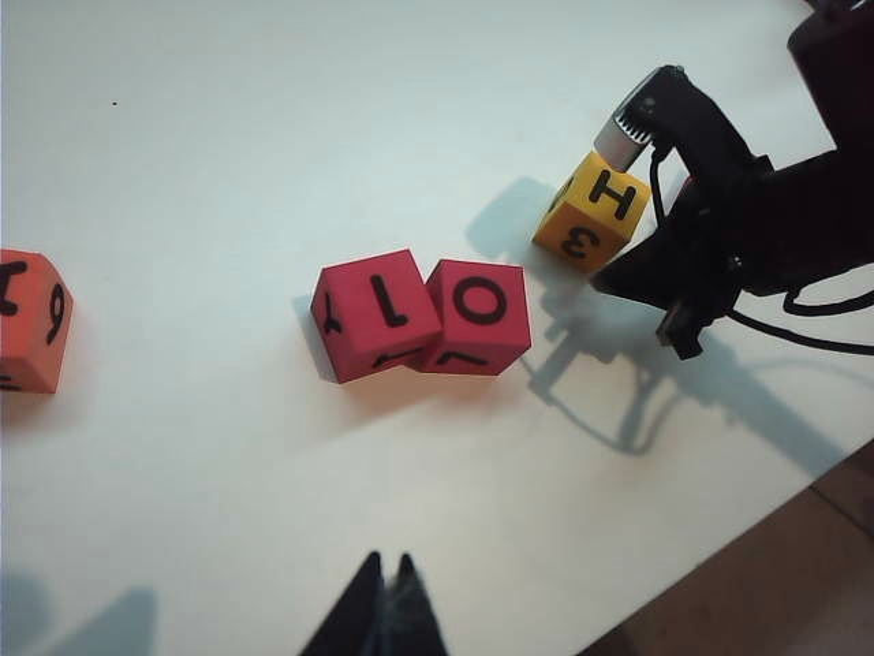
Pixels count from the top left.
Placing cropped thumbnails of the orange block at 34,297 and the pink block at 372,308 side by side in their original left-to-right order, which would be at the right end, the orange block at 34,297 or the pink block at 372,308?

the pink block

If a reach ended at the yellow block at 593,215 instead of the orange block at 34,297, which way must the arm go to fix it, right or left?

left

After rotating the image a quarter turn to the left, would the yellow block at 593,215 sit below or above the pink block at 372,308?

above

